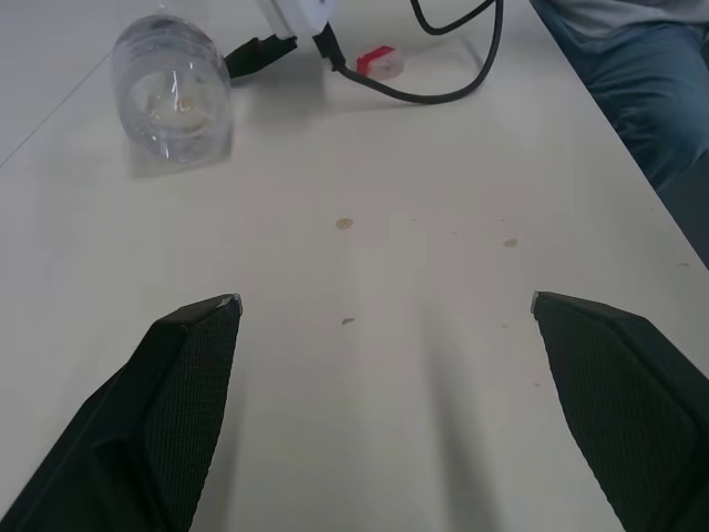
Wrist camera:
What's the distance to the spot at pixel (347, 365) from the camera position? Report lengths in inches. 6.7in
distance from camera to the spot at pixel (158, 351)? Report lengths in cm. 7.0cm
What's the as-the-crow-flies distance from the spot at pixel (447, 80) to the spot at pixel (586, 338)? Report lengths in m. 0.272m
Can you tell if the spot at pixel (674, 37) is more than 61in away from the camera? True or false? false
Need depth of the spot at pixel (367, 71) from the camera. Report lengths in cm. 31.9cm
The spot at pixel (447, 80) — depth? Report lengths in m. 0.310m
